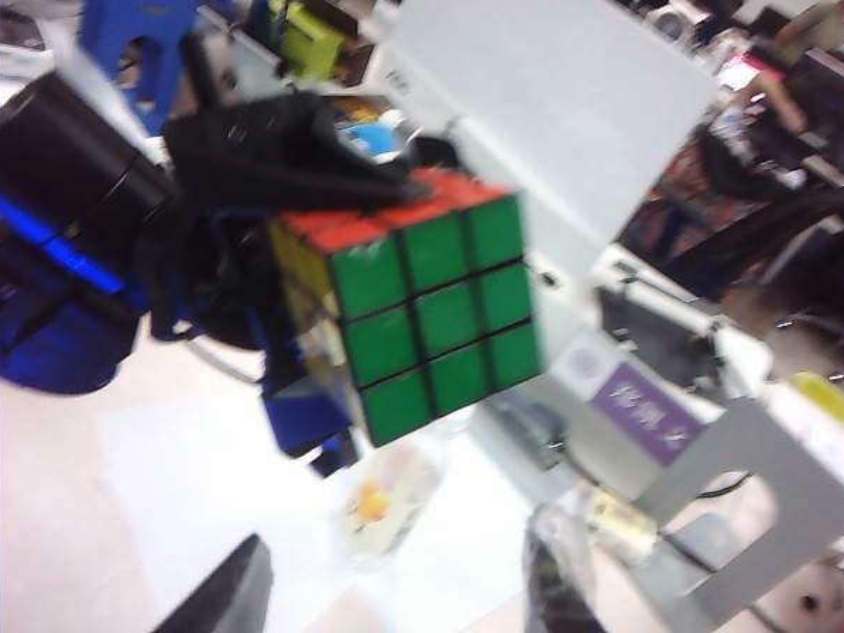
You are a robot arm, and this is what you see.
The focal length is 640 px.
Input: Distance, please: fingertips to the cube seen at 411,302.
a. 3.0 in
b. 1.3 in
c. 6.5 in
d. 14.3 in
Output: a
